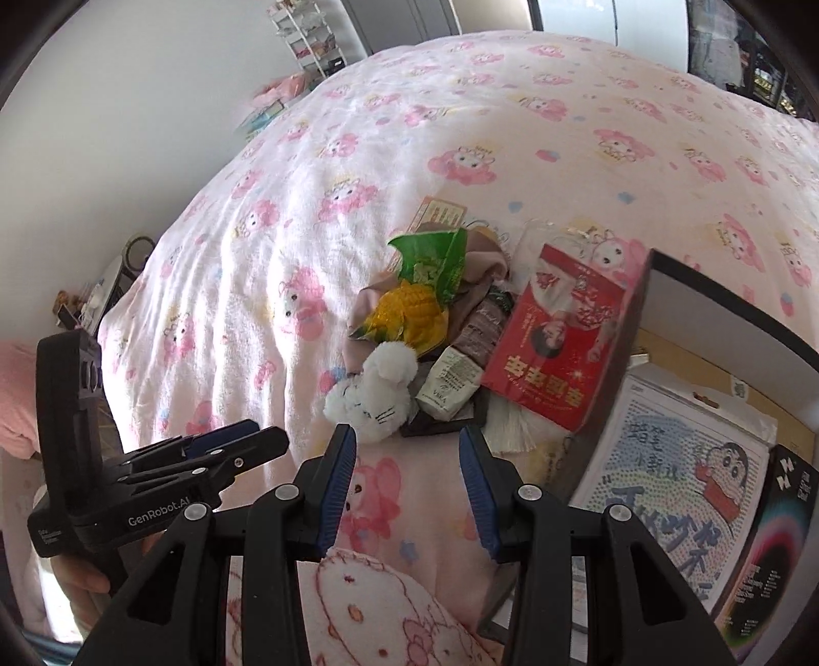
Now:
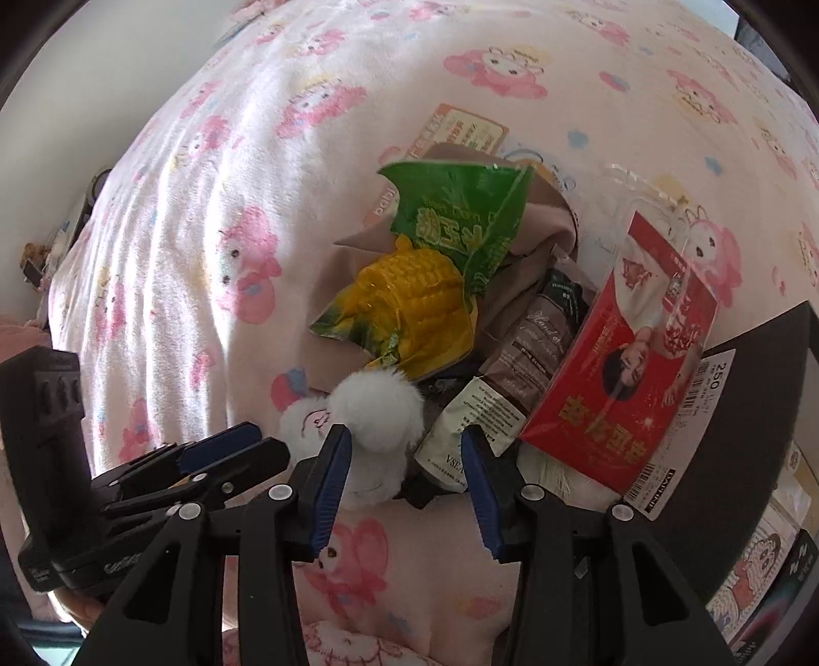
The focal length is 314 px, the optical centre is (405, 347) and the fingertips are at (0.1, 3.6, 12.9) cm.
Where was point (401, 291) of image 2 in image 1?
[403, 302]
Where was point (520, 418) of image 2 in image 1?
[479, 370]
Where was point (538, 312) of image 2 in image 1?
[482, 308]
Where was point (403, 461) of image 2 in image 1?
[407, 396]
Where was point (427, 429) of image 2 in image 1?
[421, 374]
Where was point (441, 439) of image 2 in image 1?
[430, 383]
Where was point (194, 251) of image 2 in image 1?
[259, 296]
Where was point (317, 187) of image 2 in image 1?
[350, 255]
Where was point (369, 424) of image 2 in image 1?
[383, 363]
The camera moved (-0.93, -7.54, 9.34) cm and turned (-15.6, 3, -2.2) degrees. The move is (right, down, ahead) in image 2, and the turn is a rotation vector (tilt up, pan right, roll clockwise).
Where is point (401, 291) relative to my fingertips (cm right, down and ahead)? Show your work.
In image 1: (403, 302)
Lens distortion: small
Without the rotation = (403, 302) rotated by (15.6, -3, 2.2) degrees = (389, 208)
Parallax in y = 208 − 291 = -83 px
Pixels from centre = 208 − 347 = -139 px
Depth = (focal length × move down − pixels from centre × move ahead) / parallax = (314 × (-7.54) − (-139) × 9.34) / (-83) = (-2367.56 − (-1298.26)) / (-83) = -1069.3 / (-83) = 12.9 cm
Right of the camera = (x − centre x) × depth / focal length = (401 − 405) × 12.9 / 314 = -0.2 cm
Down from the camera = (y − centre y) × depth / focal length = (291 − 347) × 12.9 / 314 = -2.3 cm
From the fingertips = (right, down, depth) − fingertips = (-0.2, -2.3, 12.9) − (0.1, 3.6, 12.9) = (-0.3, -5.9, 0.0) cm
Would closing now pinch that exact spot? no
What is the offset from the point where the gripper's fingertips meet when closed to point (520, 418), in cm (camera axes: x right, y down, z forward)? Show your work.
In image 1: (479, 370)
Lens distortion: small
Without the rotation = (479, 370) rotated by (15.6, -3, 2.2) degrees = (464, 286)
Parallax in y = 286 − 418 = -132 px
Pixels from centre = 286 − 347 = -61 px
Depth = (focal length × move down − pixels from centre × move ahead) / parallax = (314 × (-7.54) − (-61) × 9.34) / (-132) = (-2367.56 − (-569.74)) / (-132) = -1797.82 / (-132) = 13.6 cm
Right of the camera ≈ 5.4 cm
Down from the camera ≈ 3.3 cm
From the fingertips = (right, down, depth) − fingertips = (5.4, 3.3, 13.6) − (0.1, 3.6, 12.9) = (5.3, -0.3, 0.7) cm
Would closing now pinch that exact spot? no
